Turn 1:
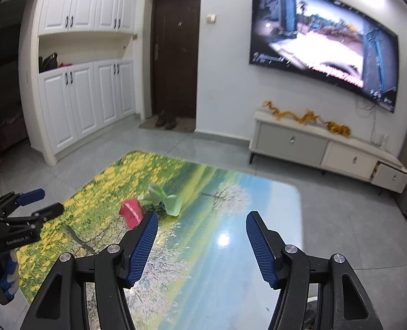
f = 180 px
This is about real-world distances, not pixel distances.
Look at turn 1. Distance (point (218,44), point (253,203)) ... 1.49 m.
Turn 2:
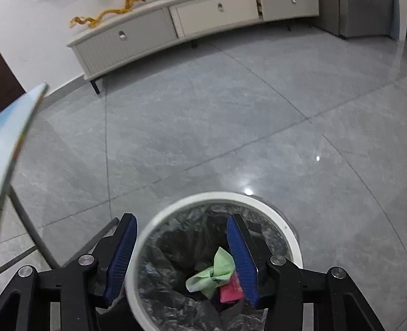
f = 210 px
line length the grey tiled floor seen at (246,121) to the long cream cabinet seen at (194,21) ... 0.81 m.
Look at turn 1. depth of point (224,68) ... 1.41 m.
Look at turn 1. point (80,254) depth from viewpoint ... 0.25 m.
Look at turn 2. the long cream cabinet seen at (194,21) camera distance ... 1.11 m.
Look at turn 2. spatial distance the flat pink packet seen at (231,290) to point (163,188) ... 0.43 m.
